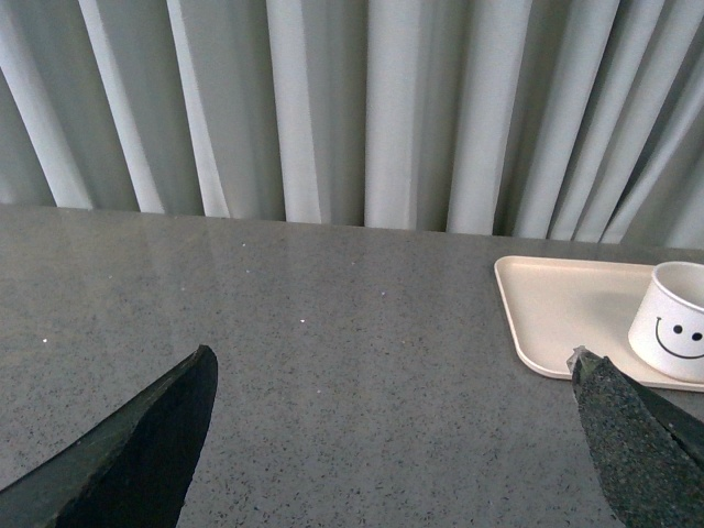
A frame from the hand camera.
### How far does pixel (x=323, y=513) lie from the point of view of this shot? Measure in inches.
12.2

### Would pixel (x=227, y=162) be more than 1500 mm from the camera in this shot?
no

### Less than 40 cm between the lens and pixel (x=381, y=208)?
no

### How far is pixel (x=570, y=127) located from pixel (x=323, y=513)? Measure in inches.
21.8

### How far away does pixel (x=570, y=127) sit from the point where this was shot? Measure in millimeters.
583

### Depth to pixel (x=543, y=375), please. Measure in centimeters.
43.0

